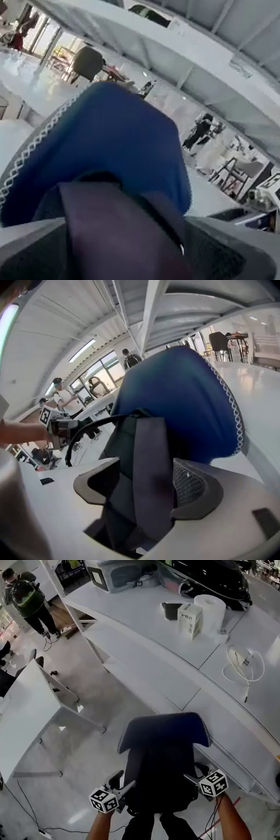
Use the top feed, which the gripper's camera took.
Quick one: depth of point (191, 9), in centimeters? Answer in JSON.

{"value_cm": 80.9}

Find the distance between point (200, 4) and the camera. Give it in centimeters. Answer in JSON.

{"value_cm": 73.1}

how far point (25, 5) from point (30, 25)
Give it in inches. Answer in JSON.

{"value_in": 21.4}

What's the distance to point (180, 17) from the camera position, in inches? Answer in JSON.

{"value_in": 36.4}

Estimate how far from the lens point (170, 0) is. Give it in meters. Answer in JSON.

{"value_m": 0.832}

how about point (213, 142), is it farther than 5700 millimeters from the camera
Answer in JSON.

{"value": false}

